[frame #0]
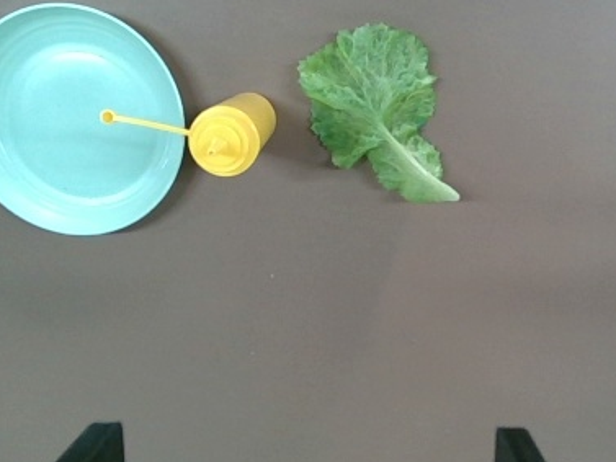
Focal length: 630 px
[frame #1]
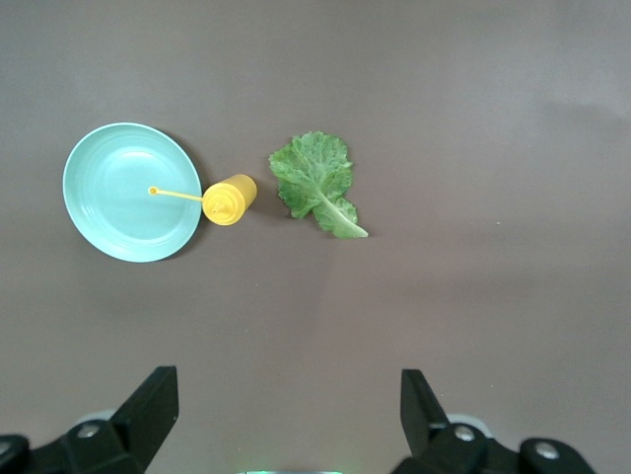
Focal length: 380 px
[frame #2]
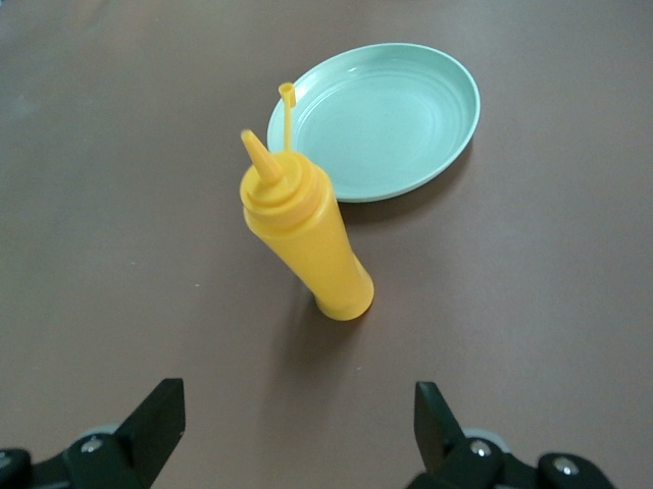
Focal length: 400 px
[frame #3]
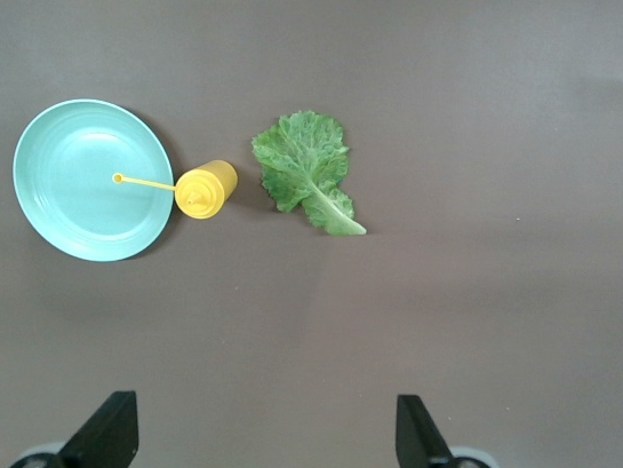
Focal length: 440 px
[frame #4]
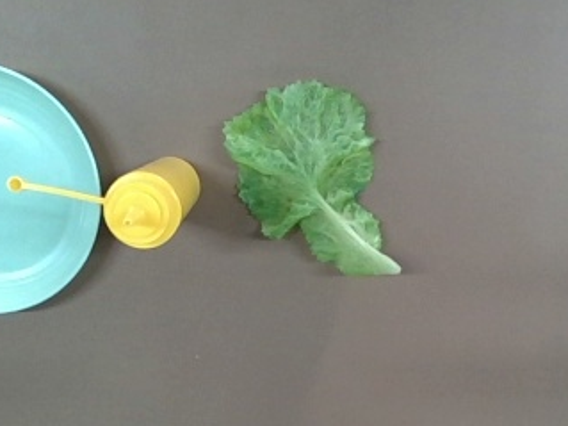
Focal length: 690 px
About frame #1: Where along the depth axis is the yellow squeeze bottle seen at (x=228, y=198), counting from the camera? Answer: About 41.5 cm.
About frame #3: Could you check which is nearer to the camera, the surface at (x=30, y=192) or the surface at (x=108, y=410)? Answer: The surface at (x=108, y=410) is closer to the camera.
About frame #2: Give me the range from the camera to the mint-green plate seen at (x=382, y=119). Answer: About 38.7 cm from the camera.
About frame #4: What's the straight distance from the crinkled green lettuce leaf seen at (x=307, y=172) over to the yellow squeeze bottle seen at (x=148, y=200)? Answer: About 16.1 cm apart.
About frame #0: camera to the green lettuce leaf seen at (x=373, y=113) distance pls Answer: 53.2 cm from the camera.
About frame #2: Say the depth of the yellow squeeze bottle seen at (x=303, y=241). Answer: It's 19.5 cm away.
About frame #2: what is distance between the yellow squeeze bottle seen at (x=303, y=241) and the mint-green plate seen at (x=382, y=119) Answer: Best guess: 23.7 cm.
